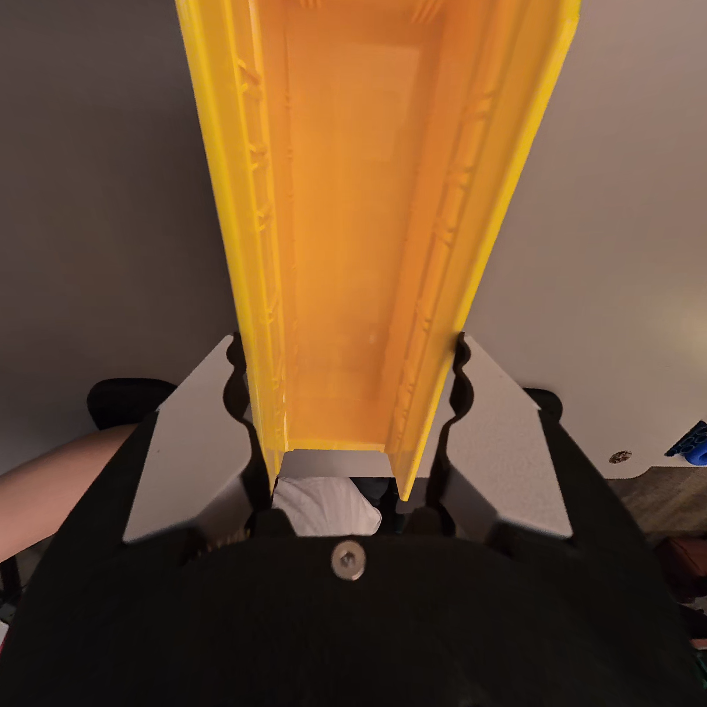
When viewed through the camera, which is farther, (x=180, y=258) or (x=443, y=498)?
(x=180, y=258)

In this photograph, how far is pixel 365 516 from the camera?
63.7cm

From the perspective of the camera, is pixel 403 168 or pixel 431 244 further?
pixel 403 168

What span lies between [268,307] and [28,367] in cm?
38.7

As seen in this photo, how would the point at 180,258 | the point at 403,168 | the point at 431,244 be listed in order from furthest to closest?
the point at 180,258 → the point at 403,168 → the point at 431,244

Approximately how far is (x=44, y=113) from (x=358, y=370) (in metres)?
0.317

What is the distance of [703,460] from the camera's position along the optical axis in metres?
0.560

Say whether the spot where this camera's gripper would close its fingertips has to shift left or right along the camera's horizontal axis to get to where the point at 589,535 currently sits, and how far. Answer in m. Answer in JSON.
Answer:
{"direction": "right", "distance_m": 0.047}

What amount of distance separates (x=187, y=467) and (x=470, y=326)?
0.336 metres

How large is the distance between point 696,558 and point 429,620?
350.7 cm

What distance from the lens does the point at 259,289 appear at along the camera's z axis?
0.483ft

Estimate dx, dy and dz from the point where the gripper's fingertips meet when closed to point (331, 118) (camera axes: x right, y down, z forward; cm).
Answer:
(-1.2, -13.4, 3.2)

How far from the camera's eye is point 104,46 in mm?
205

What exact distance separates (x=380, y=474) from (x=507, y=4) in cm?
52.5

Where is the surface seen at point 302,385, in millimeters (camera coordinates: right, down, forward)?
(-51, 32, 298)

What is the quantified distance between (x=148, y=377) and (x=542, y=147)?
478mm

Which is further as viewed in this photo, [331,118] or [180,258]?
[180,258]

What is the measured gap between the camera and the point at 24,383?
0.362 m

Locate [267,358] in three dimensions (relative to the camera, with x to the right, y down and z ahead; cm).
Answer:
(-5.0, 0.3, 17.3)

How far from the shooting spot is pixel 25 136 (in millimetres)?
230

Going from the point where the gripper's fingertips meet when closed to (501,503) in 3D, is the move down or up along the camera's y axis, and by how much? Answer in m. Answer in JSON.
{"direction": "down", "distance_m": 0.045}

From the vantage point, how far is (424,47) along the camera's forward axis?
16.7cm

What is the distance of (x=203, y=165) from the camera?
24.7 centimetres

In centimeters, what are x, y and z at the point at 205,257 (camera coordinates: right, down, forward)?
(-14.5, -9.4, 29.0)

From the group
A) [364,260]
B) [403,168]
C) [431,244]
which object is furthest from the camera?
[364,260]

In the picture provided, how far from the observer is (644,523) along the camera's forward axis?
211.6 cm

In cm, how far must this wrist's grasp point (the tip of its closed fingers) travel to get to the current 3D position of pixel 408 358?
6.9
